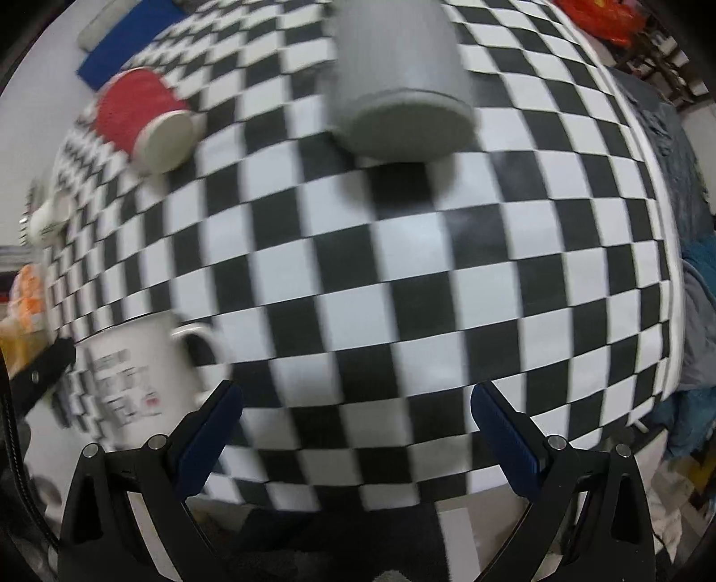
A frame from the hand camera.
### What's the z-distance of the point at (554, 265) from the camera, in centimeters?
Roughly 16 centimeters.

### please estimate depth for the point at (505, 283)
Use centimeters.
I'd say 16 centimeters.

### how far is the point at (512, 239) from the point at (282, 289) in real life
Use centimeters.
Roughly 16 centimeters in a straight line.

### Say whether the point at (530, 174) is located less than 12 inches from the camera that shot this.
yes

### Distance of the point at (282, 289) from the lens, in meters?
About 0.19 meters from the camera.

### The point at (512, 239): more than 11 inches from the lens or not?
no

